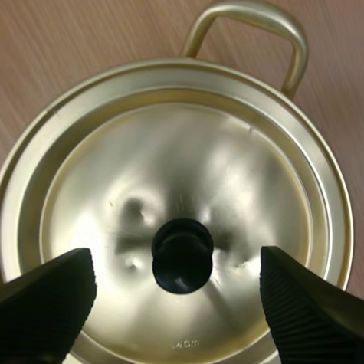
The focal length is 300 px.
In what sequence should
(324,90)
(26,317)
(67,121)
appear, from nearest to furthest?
(26,317) → (67,121) → (324,90)

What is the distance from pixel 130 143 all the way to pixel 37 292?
81mm

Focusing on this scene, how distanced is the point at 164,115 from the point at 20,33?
13.3 cm

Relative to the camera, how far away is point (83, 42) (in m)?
0.205

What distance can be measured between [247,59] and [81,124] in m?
0.122

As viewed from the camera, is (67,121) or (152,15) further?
(152,15)

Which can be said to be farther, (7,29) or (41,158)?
(7,29)

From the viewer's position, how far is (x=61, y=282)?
98mm

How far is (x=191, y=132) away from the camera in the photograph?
14.7cm

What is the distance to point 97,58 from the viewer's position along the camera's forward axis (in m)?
0.206

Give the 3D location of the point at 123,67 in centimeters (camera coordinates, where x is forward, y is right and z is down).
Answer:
(14.1, -2.7, -5.3)

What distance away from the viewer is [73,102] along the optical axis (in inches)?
5.64

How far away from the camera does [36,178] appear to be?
0.148 meters

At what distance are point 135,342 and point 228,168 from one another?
0.326 ft

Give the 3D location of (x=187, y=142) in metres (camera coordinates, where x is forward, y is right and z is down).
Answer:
(0.147, 0.003, -0.020)

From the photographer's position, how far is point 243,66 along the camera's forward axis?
20.2 centimetres

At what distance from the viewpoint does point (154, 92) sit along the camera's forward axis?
14.2cm
